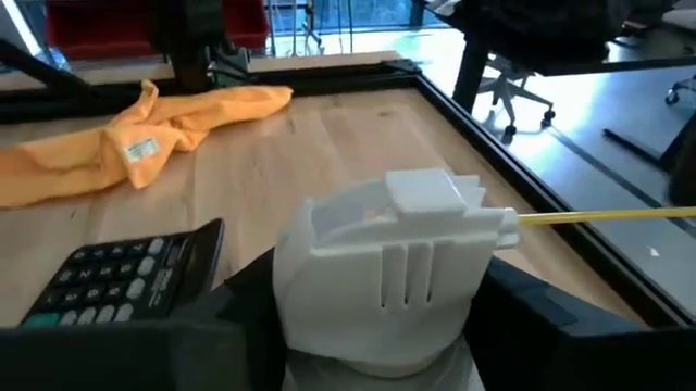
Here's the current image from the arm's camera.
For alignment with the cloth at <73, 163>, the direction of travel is left.
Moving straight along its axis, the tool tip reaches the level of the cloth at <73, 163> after two hundred eighty-seven millimetres.
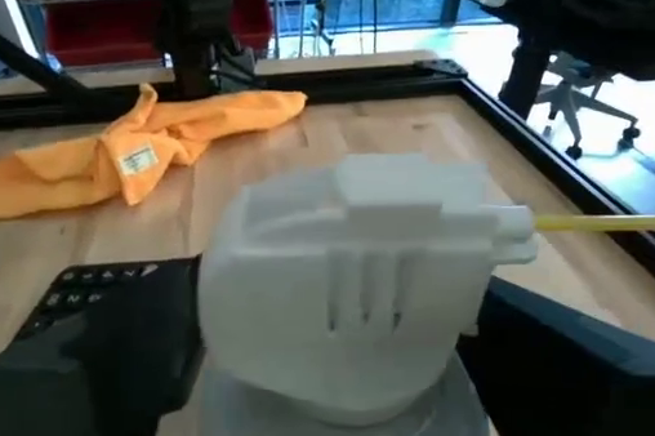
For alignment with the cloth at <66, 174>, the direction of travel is left.
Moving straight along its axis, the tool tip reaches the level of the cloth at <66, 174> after three hundred sixteen millimetres.
